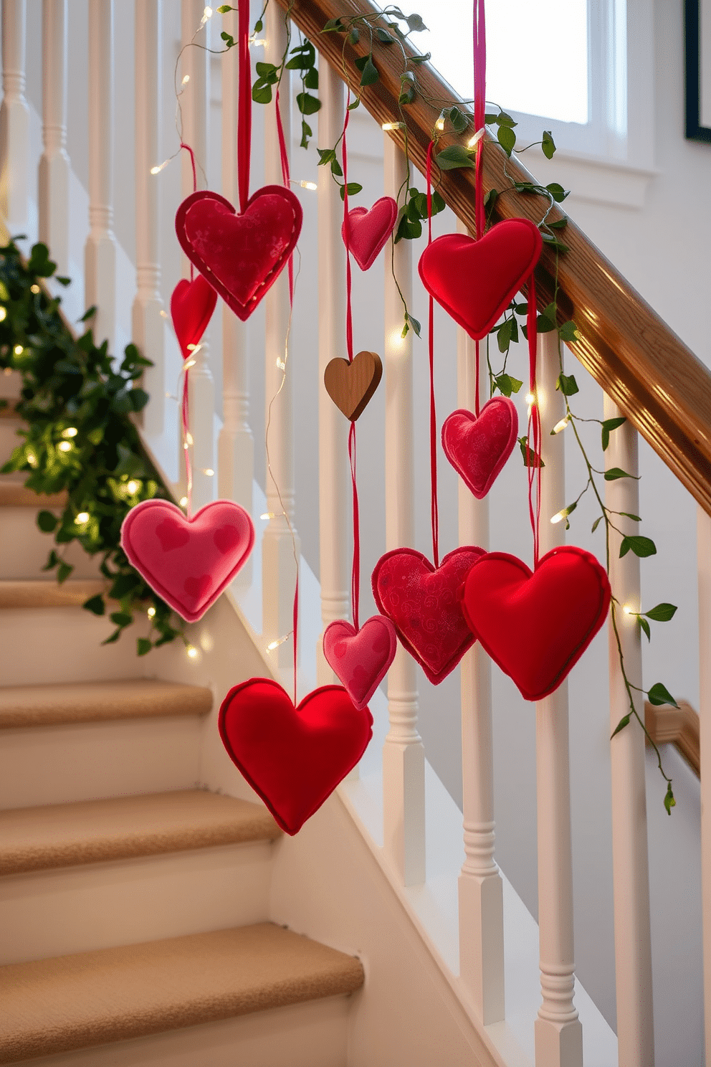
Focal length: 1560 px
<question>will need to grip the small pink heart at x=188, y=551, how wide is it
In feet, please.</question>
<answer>0.5 ft</answer>
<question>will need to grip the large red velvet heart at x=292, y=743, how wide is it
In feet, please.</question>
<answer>0.5 ft</answer>
